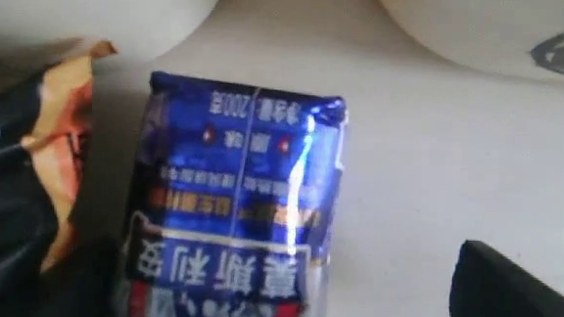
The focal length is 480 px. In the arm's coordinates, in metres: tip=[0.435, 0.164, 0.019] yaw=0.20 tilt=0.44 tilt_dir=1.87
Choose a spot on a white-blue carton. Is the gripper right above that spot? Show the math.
White-blue carton: pixel (232, 185)
Where the gripper would land: (290, 272)
Gap right in the image ≈ -0.011 m
Gap up in the image ≈ 0.021 m
Image right, in the arm's axes = (cos(yaw), sin(yaw)) = (cos(0.20), sin(0.20)) = (0.980, 0.199)
Image up, in the arm's axes = (-sin(yaw), cos(yaw)) = (-0.199, 0.980)
Move = gap right × image right + gap up × image up = -0.011 × (0.980, 0.199) + 0.021 × (-0.199, 0.980) = (-0.015, 0.018) m
Target = tip + move = (0.435, 0.164) + (-0.015, 0.018) = (0.420, 0.182) m
Distance to move = √((-0.015)² + 0.018²) = 0.023 m
Lined up (within 0.02 m)? 0.023 ≥ 0.02, so no
